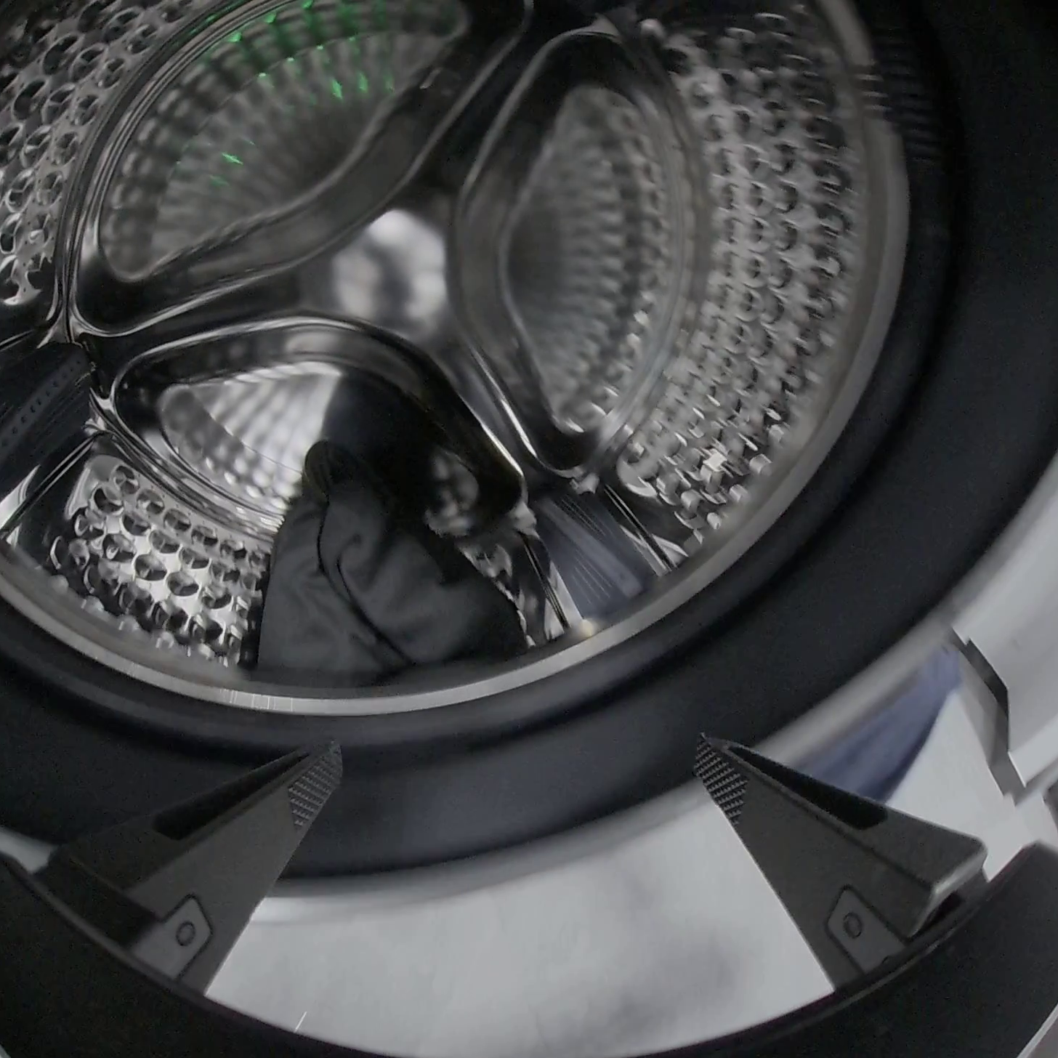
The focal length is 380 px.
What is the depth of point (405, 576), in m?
0.229
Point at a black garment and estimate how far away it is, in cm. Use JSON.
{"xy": [368, 599], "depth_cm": 21.6}
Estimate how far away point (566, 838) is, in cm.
11.5
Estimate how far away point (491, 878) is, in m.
0.108
